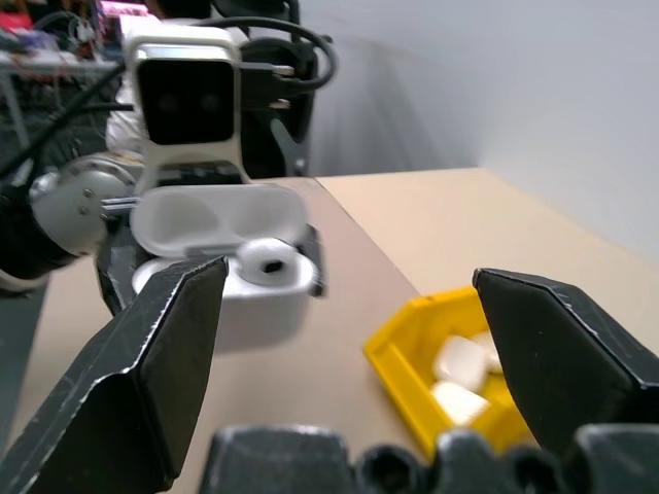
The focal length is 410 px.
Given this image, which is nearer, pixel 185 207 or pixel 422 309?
pixel 185 207

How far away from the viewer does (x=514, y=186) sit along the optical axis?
31.14 inches

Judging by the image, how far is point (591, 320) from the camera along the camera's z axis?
0.07 metres

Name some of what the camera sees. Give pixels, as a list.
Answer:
- case (259, 314)

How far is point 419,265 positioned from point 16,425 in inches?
16.93

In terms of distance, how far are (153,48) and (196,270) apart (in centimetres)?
11.6

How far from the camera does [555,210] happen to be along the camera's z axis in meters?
0.71

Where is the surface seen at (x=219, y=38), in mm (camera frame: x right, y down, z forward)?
(-42, -84, 162)

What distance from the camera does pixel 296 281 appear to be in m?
0.12

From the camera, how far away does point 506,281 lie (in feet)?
0.29

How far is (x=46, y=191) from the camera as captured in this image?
0.779 ft

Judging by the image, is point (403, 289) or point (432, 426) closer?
point (432, 426)

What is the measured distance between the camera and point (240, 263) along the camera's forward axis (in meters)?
0.13

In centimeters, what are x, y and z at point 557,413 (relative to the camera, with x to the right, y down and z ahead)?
(4.1, 2.9, 7.1)

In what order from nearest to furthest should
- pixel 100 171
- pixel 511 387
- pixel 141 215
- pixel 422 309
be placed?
pixel 511 387
pixel 141 215
pixel 100 171
pixel 422 309

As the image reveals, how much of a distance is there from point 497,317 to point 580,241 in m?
0.66

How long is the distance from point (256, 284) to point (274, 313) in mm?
11

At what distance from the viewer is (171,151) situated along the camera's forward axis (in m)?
0.18
